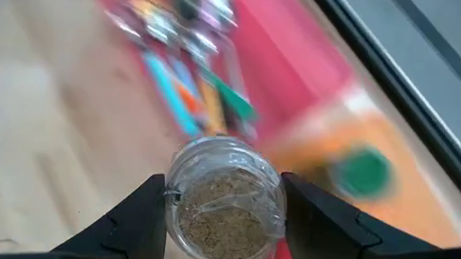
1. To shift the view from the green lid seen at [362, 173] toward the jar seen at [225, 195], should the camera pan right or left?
left
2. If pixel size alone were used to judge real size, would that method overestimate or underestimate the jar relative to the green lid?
overestimate
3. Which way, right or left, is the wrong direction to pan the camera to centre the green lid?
left
